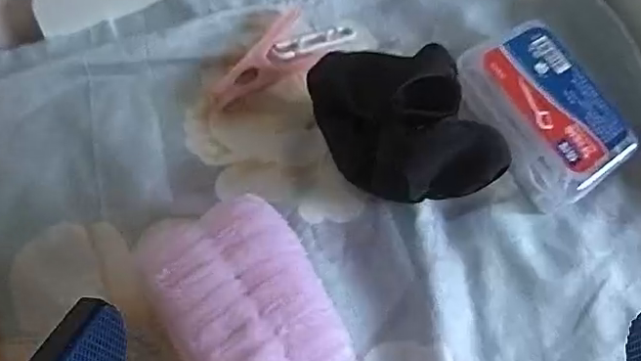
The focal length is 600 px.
How wide should I open the fingers to get around the black scrunchie?
5.4 centimetres

What is the Euclidean distance between the black scrunchie near (386, 113) and the cloth near (104, 113)?
11.6 centimetres

